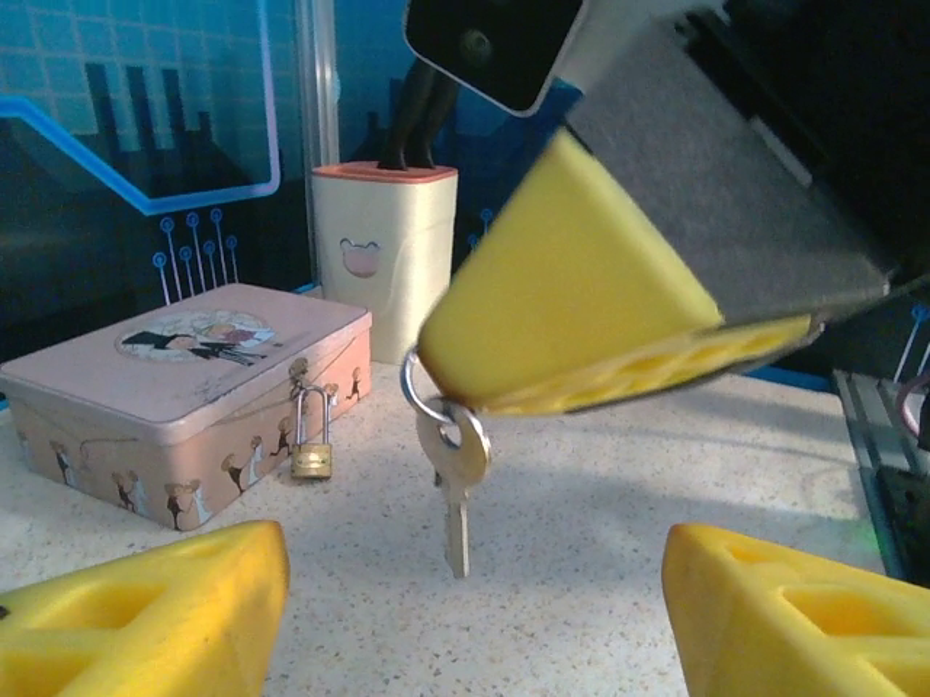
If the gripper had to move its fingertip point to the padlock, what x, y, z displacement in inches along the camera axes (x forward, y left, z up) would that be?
(13.3, 4.6, -2.0)
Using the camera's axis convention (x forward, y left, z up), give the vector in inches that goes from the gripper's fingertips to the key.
(-0.1, 0.1, 0.6)
